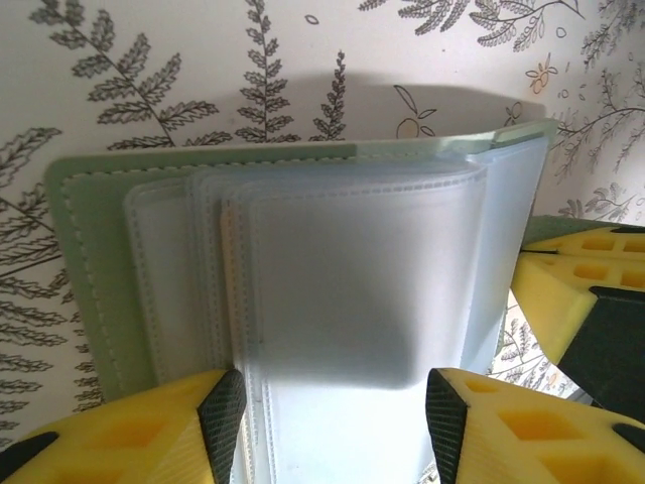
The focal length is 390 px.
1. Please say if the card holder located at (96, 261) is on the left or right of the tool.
Left.
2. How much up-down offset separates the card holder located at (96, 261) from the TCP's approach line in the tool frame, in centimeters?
Up 3.6 centimeters.
